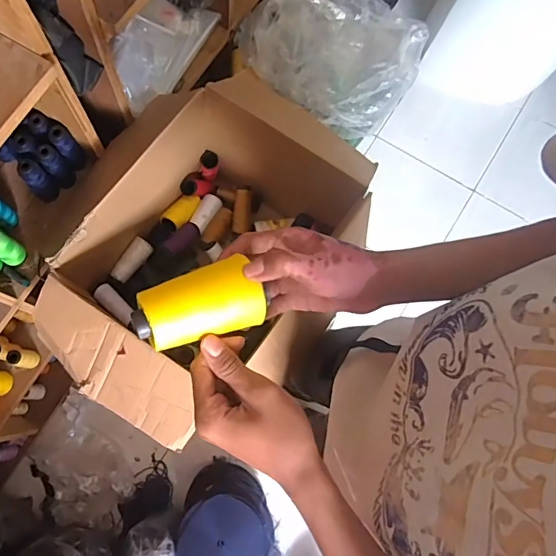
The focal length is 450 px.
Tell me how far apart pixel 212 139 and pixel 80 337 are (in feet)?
1.662

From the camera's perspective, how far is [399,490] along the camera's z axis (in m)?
0.367

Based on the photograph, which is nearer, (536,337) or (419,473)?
(536,337)

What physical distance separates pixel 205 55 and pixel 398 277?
32.59 inches

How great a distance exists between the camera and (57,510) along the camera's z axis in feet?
4.065

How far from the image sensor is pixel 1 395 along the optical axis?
1006mm

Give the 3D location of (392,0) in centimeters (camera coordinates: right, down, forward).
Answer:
(42.6, -107.8, 181.5)

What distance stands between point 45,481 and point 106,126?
1063 mm

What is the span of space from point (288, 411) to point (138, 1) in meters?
0.664

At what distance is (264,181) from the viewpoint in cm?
102.6

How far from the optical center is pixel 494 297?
0.354 m

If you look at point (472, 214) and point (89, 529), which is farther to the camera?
point (472, 214)

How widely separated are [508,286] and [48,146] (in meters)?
0.756

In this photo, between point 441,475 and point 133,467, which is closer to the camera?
point 441,475

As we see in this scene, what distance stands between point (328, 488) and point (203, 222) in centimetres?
77.1

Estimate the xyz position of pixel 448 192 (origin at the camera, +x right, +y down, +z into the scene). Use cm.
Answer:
(59.6, -30.9, 172.2)

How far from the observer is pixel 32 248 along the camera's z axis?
814 millimetres

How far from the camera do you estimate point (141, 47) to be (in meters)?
0.863

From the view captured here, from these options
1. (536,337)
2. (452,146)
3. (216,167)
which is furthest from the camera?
(452,146)

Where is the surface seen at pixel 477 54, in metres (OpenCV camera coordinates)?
(0.631, -0.728, 1.563)

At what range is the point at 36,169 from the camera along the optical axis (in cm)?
76.7

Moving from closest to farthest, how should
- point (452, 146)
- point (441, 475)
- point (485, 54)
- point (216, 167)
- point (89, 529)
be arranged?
1. point (441, 475)
2. point (216, 167)
3. point (89, 529)
4. point (485, 54)
5. point (452, 146)

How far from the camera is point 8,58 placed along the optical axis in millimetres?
574
